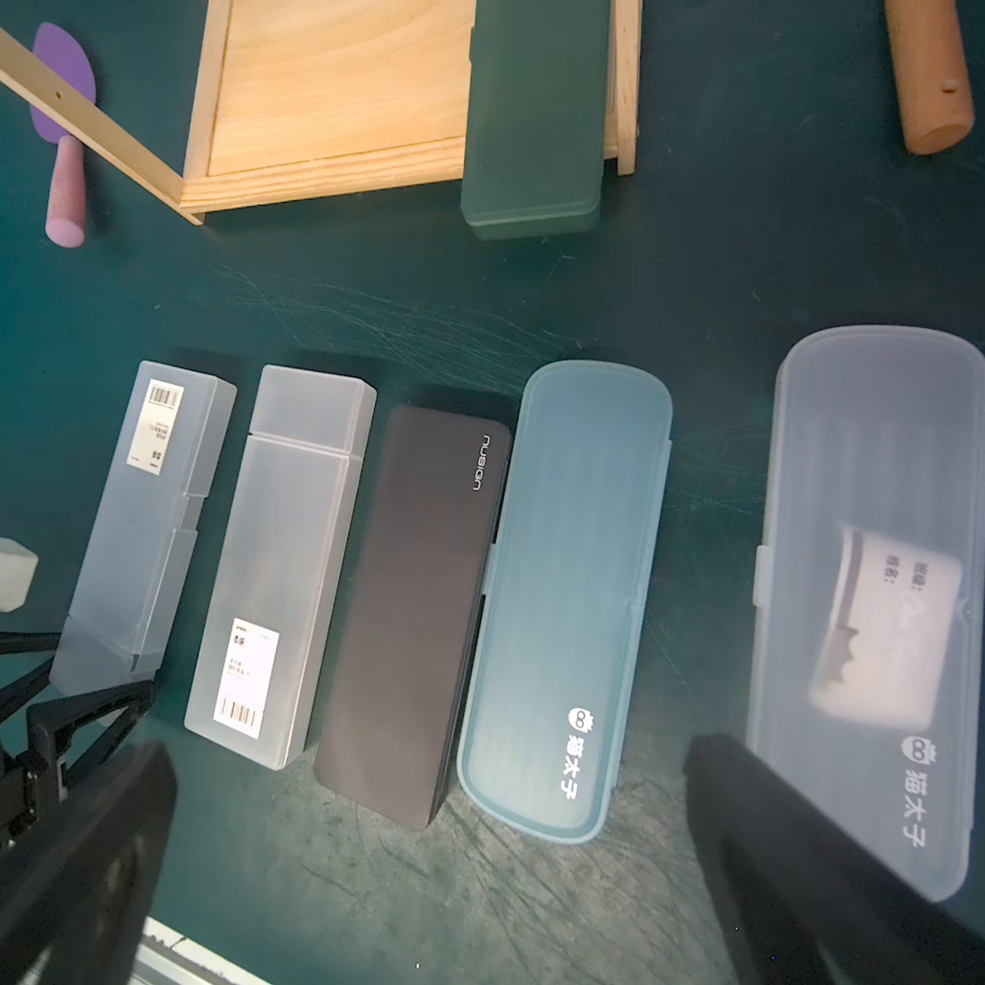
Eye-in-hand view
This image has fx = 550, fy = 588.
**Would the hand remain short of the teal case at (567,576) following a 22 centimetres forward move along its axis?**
No.

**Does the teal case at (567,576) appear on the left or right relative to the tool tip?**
right

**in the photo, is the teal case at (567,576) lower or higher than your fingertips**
Higher.

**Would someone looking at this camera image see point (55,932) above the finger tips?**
No.

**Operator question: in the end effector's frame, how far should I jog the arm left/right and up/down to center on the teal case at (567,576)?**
Right 7.4 centimetres, then down 8.0 centimetres.

